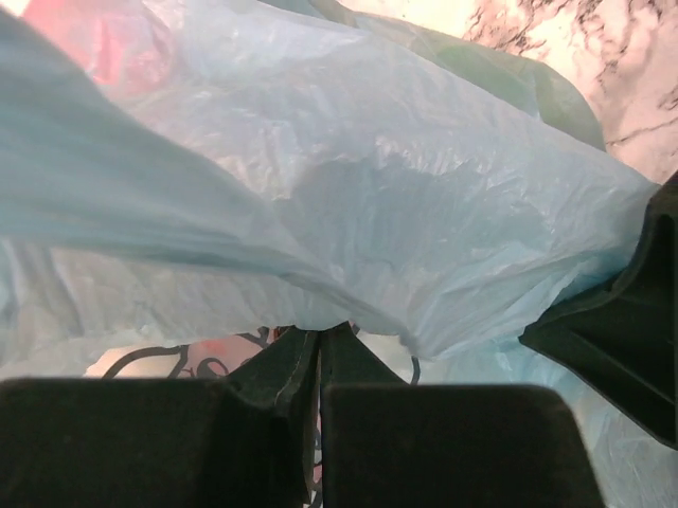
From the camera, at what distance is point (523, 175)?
0.400 feet

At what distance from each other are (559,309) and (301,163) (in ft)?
0.423

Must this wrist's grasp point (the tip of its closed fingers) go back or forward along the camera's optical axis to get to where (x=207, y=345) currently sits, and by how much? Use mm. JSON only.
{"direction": "forward", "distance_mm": 96}

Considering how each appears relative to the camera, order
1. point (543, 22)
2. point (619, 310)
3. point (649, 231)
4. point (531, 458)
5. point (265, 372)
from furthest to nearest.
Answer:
point (543, 22), point (619, 310), point (649, 231), point (265, 372), point (531, 458)

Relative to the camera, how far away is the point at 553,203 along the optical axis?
0.124 meters

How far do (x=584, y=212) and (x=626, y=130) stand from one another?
0.390 feet

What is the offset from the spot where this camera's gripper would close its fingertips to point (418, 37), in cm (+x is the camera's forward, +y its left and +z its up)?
(3.7, -4.1, 11.9)

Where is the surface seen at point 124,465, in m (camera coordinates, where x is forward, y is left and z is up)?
(0.030, 0.016, -0.015)

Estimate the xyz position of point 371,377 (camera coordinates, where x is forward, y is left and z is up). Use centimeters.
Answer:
(8.1, -0.6, -2.3)

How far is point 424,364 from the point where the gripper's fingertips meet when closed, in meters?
0.103

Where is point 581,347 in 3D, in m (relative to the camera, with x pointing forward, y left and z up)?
(0.178, -0.104, -0.038)

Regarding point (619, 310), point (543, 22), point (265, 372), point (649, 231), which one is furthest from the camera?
point (543, 22)

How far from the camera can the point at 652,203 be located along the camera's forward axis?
0.109 metres

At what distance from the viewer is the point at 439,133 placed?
0.121 meters

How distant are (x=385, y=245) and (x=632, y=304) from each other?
89 mm

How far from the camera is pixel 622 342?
155 millimetres

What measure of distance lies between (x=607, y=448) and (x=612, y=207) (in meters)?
0.156

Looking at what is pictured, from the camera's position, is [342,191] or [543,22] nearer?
[342,191]

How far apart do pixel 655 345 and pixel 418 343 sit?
0.275 feet

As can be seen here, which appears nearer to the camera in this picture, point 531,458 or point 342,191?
point 531,458

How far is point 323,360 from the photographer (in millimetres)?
93

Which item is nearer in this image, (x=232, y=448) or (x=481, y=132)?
(x=232, y=448)

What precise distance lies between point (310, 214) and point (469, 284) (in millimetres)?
56

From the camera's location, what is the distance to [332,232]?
119 mm

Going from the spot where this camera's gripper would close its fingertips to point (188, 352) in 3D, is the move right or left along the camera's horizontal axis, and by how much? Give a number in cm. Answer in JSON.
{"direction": "left", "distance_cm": 8.6}

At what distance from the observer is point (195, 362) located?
9.76 inches

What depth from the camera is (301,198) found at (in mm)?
115
